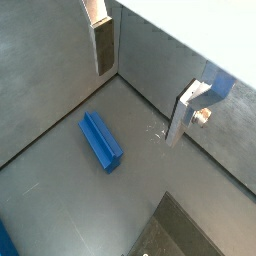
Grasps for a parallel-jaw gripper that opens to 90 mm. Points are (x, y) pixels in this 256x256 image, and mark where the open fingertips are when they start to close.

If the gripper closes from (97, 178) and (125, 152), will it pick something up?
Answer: No

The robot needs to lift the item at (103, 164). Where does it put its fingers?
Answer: [[86, 154], [113, 132]]

